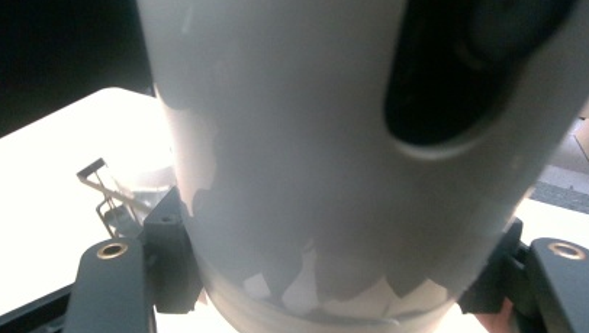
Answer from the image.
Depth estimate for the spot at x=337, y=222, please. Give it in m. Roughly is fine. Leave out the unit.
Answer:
0.05
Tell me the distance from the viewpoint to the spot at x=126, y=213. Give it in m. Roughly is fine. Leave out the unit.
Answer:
0.28
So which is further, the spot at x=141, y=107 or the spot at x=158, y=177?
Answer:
spot at x=141, y=107
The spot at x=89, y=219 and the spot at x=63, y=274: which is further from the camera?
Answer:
spot at x=89, y=219
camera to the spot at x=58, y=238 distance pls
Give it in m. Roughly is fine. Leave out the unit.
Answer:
0.32
